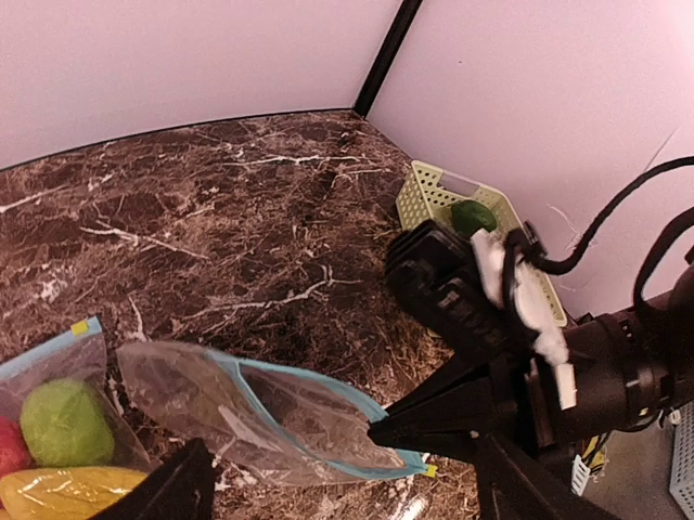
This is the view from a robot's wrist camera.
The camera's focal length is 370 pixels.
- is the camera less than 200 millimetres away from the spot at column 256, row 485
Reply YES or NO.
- NO
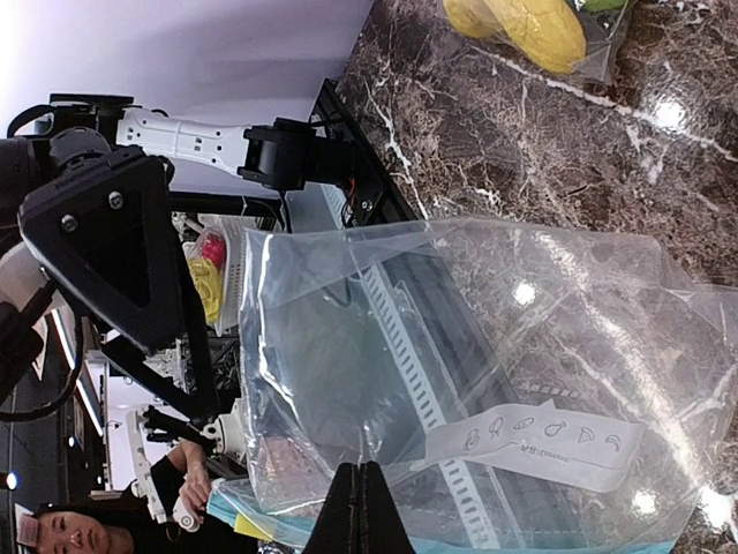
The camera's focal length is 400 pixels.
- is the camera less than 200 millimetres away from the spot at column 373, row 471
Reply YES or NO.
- YES
